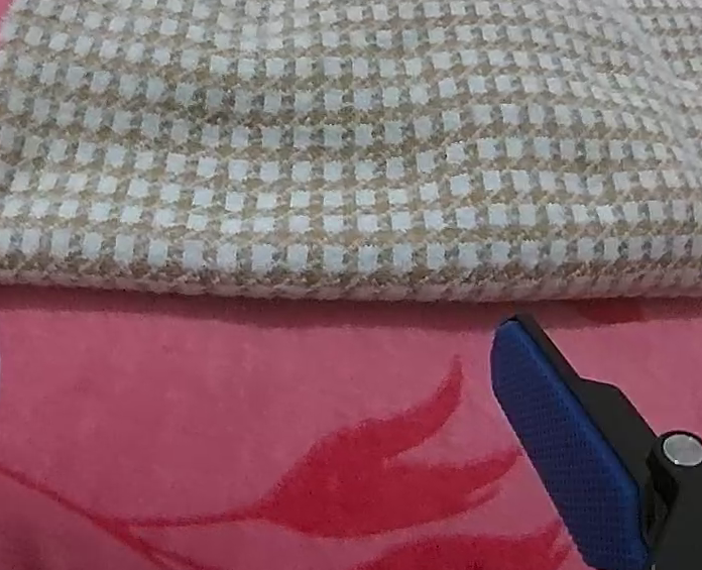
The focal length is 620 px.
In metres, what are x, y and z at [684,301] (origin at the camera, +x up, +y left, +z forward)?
(-0.014, -0.146, 0.244)

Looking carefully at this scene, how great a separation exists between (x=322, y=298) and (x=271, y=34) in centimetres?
10.8

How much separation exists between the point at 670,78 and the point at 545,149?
110 mm

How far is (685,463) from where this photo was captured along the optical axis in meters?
0.08

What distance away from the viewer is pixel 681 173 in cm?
22.6

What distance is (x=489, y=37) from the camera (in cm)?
23.5

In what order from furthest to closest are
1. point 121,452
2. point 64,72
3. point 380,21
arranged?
1. point 380,21
2. point 64,72
3. point 121,452

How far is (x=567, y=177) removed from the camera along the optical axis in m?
0.22

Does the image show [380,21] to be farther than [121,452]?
Yes

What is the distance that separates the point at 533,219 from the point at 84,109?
0.17 m

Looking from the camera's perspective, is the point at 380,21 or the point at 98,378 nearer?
the point at 98,378

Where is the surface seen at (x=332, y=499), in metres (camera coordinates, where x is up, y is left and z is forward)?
(-0.067, 0.004, 0.186)

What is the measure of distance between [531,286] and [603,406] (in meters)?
0.12

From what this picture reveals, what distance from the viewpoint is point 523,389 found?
0.12 m

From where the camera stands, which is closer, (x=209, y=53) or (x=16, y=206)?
(x=16, y=206)

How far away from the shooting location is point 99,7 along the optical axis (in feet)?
0.71

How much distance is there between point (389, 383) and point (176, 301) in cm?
7.7

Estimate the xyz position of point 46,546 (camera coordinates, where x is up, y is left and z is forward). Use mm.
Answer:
(-88, 90, 168)

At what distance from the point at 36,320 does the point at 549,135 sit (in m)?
0.20

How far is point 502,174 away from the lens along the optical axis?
0.22 metres

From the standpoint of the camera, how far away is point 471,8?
239 millimetres

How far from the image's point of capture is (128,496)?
176 mm

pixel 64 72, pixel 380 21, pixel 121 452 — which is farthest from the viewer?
pixel 380 21
